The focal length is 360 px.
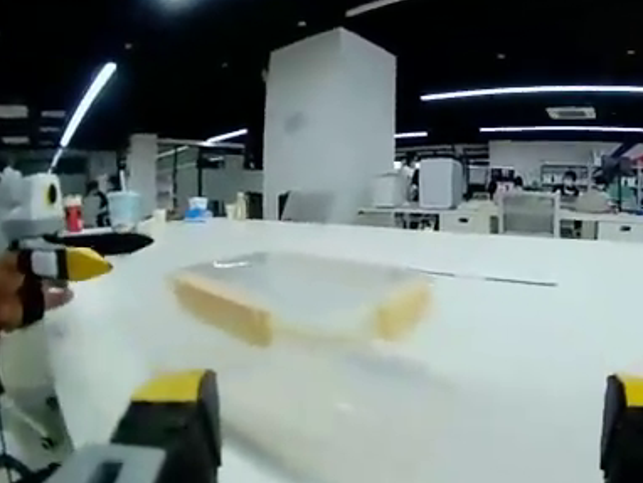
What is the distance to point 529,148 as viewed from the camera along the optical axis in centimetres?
466.5

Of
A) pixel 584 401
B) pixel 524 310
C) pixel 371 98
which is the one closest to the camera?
pixel 584 401

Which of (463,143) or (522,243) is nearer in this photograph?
(522,243)

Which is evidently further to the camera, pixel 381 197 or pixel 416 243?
pixel 381 197

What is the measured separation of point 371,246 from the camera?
0.919m

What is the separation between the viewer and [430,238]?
104.8 centimetres

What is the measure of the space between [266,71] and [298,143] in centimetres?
174.3

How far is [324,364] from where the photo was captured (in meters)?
0.290

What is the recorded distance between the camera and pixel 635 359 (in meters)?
0.203

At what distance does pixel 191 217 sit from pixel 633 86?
5.302 metres

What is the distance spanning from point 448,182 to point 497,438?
8.813 feet

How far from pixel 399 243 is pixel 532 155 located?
4.911 metres

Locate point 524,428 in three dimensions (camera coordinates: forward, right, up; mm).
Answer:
(168, 115, -118)

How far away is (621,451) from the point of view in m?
0.050

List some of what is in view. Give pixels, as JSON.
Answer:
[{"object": "box", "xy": [303, 298]}]

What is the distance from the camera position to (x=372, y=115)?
11.886ft

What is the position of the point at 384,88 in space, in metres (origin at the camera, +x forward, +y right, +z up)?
(3.762, 0.667, 1.759)

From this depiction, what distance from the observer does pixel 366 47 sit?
11.352 ft
